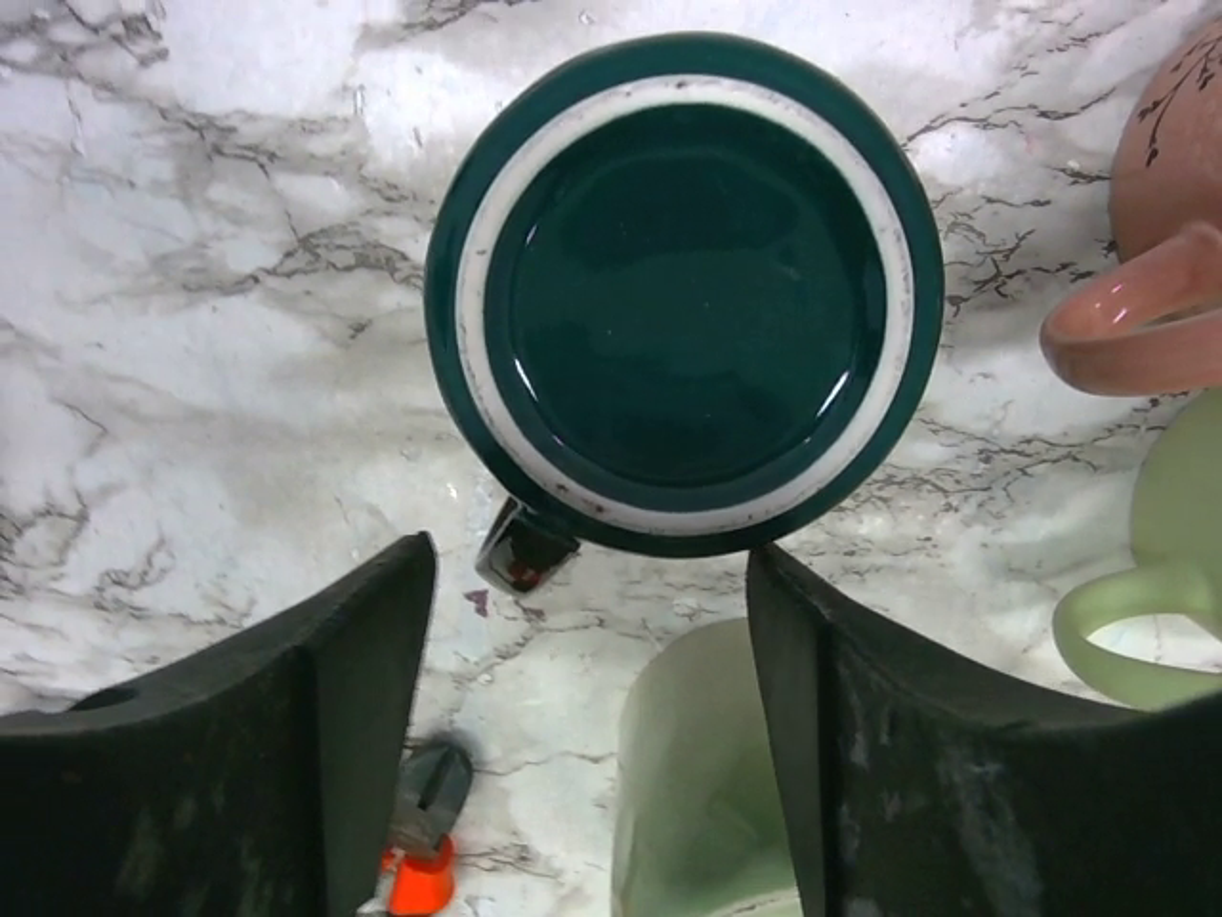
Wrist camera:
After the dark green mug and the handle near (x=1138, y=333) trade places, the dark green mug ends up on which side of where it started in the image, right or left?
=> right
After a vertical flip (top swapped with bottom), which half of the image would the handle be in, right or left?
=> right
